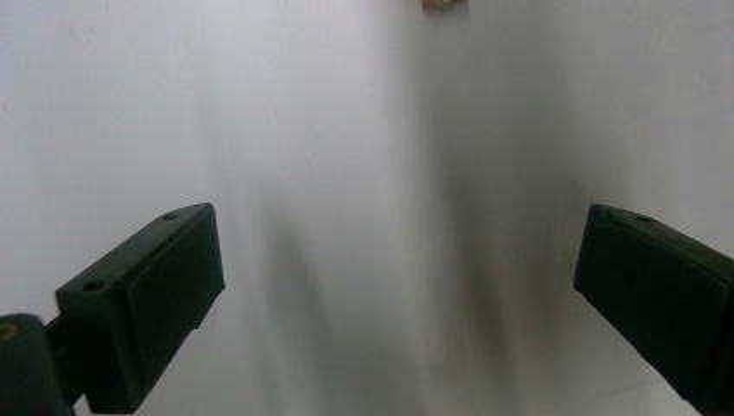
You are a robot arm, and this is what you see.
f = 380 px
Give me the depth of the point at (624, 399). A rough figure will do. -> The z-distance from the camera to the point at (624, 399) is 140 millimetres.
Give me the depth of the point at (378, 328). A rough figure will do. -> The z-distance from the camera to the point at (378, 328) is 130 millimetres.
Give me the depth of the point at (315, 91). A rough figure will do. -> The z-distance from the camera to the point at (315, 91) is 120 millimetres.
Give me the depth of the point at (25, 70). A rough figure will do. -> The z-distance from the camera to the point at (25, 70) is 113 millimetres.
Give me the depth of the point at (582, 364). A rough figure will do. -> The z-distance from the camera to the point at (582, 364) is 138 millimetres.
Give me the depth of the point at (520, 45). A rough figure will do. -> The z-distance from the camera to the point at (520, 45) is 124 millimetres.
